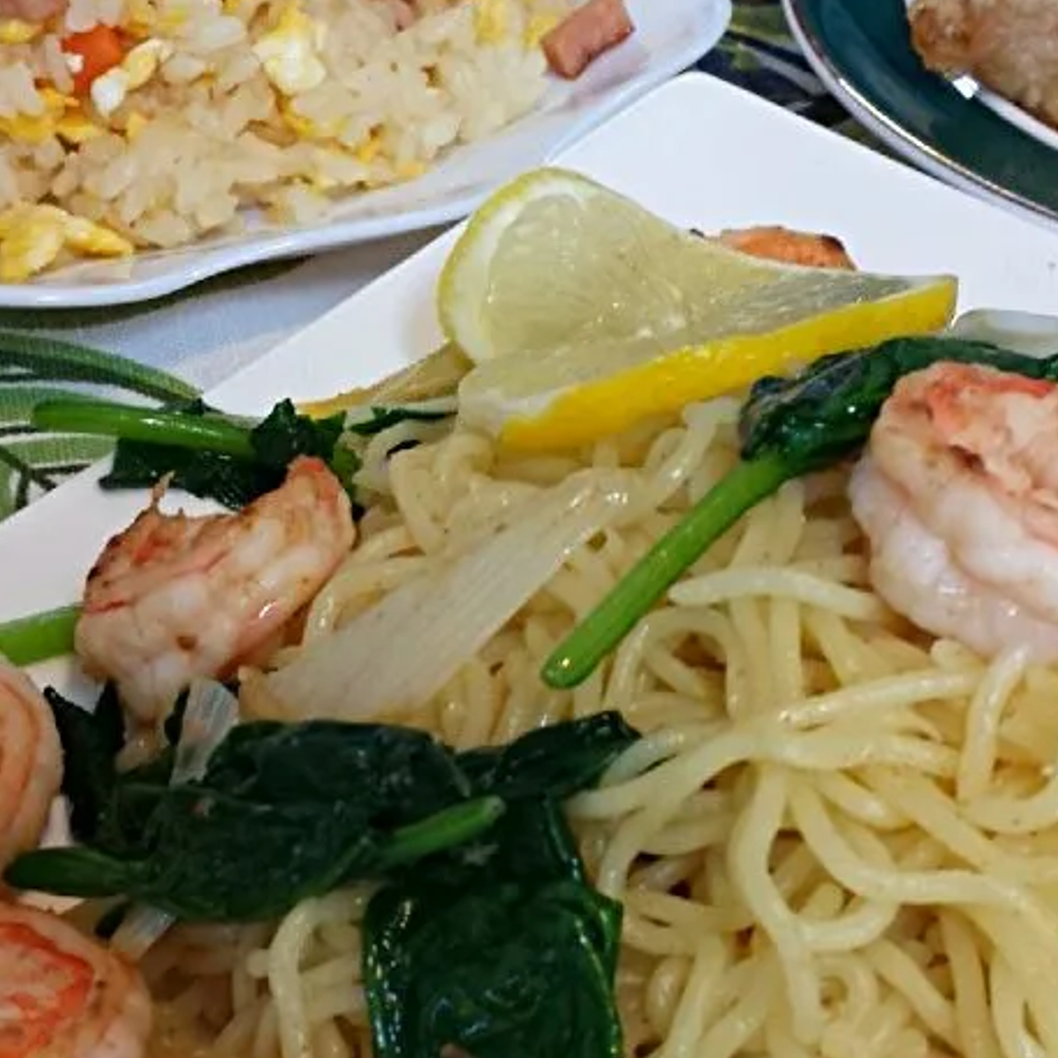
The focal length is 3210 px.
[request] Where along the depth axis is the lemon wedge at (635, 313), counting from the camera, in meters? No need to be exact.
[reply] ~0.44 m.
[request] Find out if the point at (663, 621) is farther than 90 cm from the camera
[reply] No.
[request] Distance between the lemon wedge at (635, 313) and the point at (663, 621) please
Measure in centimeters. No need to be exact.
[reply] ~5 cm.
